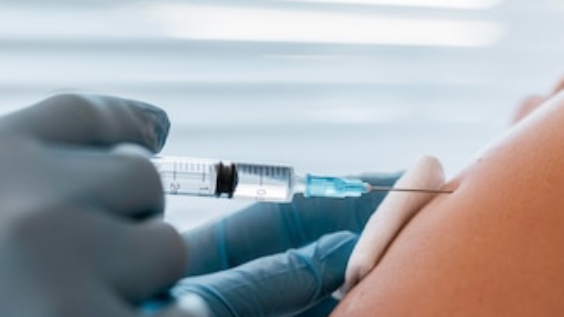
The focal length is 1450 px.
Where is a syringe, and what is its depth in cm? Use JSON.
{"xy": [255, 180], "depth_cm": 40.1}
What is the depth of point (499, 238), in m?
0.34
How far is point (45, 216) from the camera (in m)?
0.34
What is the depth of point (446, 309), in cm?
33.6
